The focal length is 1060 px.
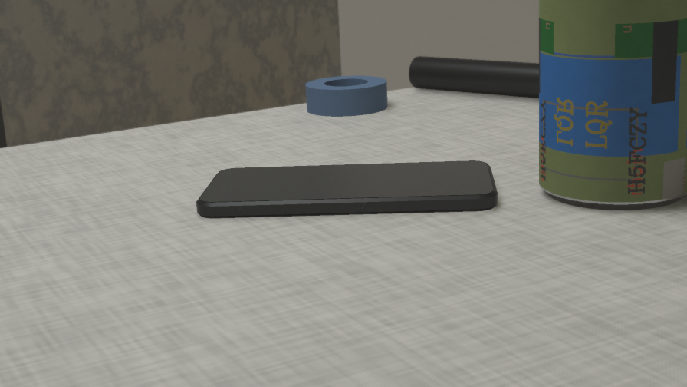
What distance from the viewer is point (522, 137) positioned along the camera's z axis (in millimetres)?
648

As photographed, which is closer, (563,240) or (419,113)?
(563,240)

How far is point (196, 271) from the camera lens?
0.44 meters

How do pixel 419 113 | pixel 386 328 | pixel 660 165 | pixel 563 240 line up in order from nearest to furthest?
pixel 386 328, pixel 563 240, pixel 660 165, pixel 419 113

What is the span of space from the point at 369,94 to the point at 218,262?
316 millimetres

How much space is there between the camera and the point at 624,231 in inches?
18.18

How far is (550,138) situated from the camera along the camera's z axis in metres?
0.50

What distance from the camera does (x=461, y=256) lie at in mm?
441

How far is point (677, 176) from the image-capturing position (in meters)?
0.49

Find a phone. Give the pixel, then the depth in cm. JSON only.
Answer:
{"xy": [350, 190], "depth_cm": 51.9}

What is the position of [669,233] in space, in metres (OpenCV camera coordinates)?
(0.141, 0.017, 0.457)

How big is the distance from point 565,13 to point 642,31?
35mm

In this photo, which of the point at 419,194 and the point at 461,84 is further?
the point at 461,84

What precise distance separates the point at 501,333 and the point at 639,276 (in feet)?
0.26

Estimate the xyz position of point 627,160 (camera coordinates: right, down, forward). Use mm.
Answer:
(130, -15, 481)

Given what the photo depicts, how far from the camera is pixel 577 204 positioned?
49.9 cm

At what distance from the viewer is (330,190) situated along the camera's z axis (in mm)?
519

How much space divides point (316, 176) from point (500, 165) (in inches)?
4.25
